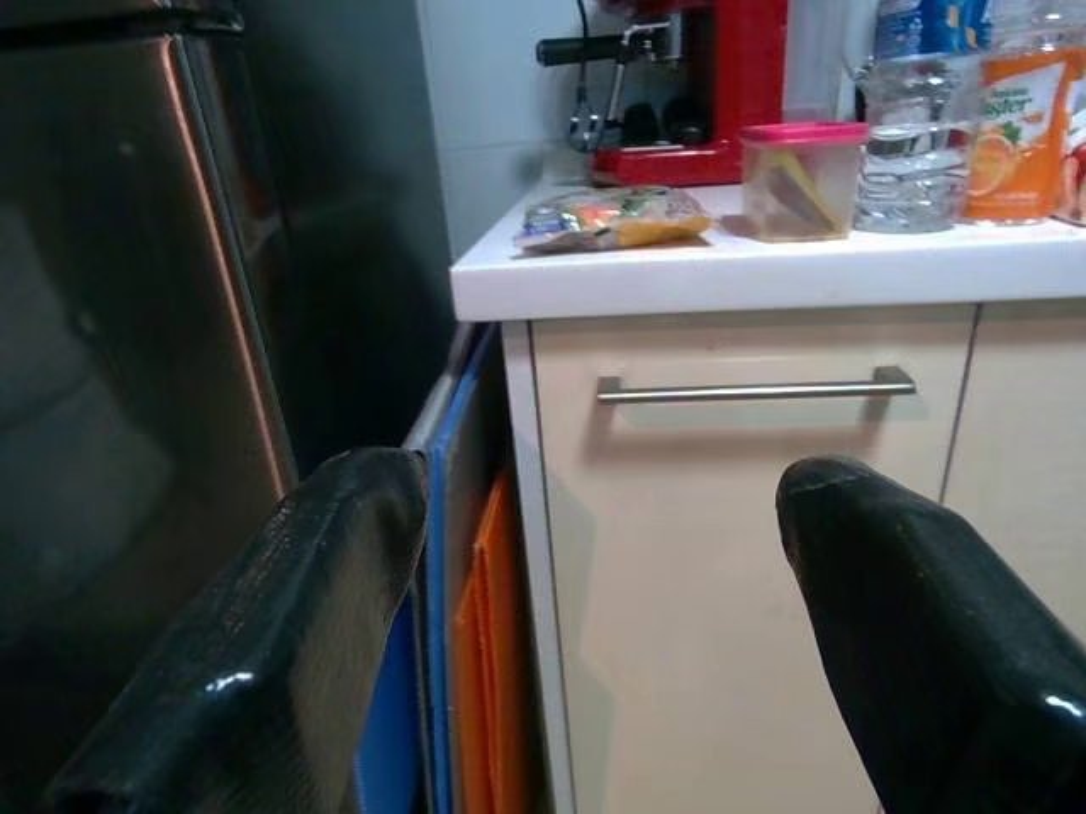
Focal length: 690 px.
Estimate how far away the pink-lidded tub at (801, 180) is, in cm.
42.8
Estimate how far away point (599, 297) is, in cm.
44.0
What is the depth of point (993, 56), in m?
0.403
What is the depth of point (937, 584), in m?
0.066
